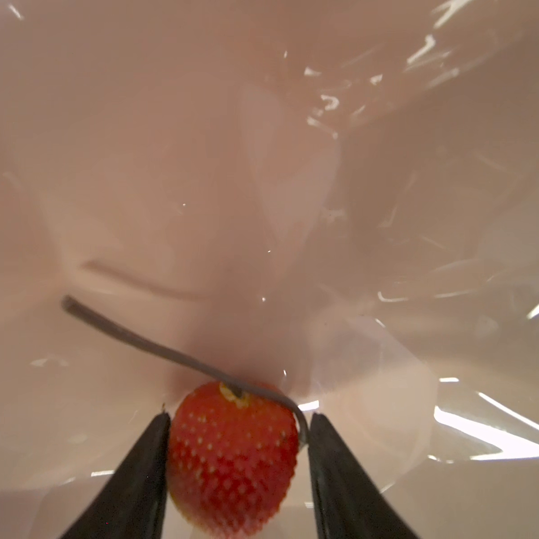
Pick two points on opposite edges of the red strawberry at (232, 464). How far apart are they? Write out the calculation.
Physical size ≈ 3.7 cm
Edge pixels: (169, 442), (289, 485)
Apparent size = √((289 − 169)² + (485 − 442)²) = 127 px
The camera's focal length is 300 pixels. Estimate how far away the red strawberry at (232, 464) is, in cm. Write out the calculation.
Depth = focal length × physical size ÷ apparent size = 300 × 3.7 ÷ 127 = 8.7 cm
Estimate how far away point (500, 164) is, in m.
0.068
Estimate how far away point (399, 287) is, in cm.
8.5
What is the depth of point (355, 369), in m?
0.100
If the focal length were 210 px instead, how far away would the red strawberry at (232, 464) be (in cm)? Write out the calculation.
Depth = focal length × physical size ÷ apparent size = 210 × 3.7 ÷ 127 = 6.1 cm
